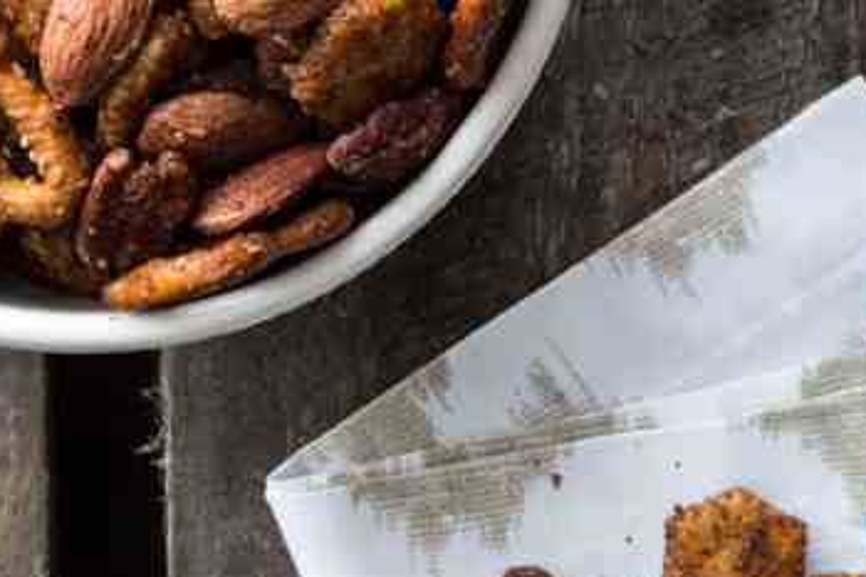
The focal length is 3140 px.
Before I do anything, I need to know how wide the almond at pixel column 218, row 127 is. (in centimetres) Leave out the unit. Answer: 1.1
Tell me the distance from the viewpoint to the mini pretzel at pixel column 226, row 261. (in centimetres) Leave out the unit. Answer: 45.5
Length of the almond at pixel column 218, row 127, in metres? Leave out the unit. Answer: 0.024
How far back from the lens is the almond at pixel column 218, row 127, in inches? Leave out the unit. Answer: 17.8
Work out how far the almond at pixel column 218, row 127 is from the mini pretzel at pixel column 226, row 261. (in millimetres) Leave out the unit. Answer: 19
